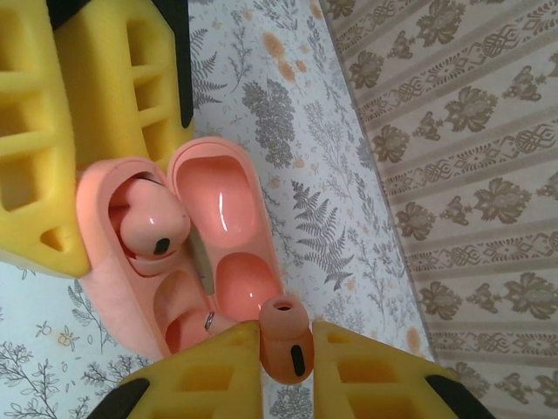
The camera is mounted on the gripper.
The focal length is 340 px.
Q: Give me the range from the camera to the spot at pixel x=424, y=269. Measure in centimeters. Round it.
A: about 59 centimetres
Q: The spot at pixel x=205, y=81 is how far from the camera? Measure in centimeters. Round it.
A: about 40 centimetres
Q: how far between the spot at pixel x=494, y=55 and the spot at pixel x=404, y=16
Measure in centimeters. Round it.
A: about 16 centimetres
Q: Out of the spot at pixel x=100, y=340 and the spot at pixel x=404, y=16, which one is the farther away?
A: the spot at pixel x=404, y=16
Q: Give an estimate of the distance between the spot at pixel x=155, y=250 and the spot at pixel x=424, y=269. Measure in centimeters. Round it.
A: about 59 centimetres
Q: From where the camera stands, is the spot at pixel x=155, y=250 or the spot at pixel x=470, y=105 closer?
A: the spot at pixel x=155, y=250
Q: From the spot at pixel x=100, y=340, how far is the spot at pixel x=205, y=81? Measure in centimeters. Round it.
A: about 29 centimetres
